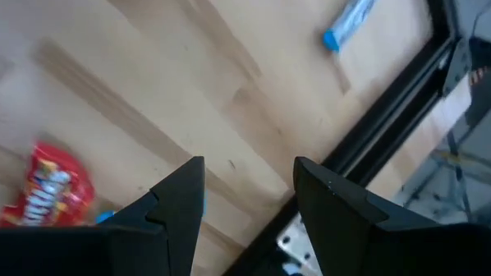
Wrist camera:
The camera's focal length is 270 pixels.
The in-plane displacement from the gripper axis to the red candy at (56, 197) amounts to 13 centimetres to the left and 5 centimetres down.
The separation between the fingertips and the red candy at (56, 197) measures 15 centimetres.
